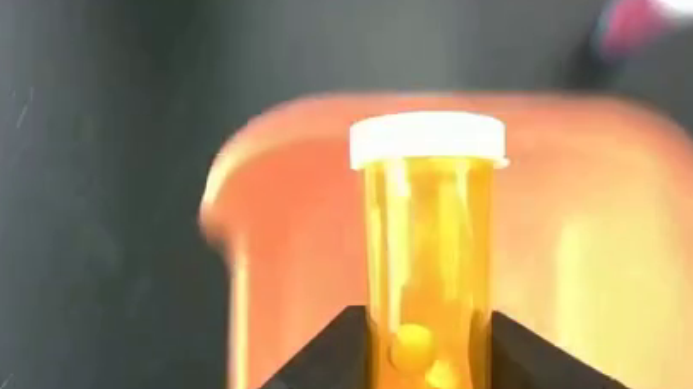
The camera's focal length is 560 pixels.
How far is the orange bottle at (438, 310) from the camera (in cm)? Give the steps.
True size ≈ 2.1 cm
Edges: (366, 310), (490, 310)
Size in pixels = 490 − 366 = 124 px
Depth = focal length × true size ÷ size in pixels = 560 × 2.1 ÷ 124 = 9.5 cm
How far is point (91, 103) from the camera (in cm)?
23.7
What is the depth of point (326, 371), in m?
0.08
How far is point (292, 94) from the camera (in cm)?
24.1
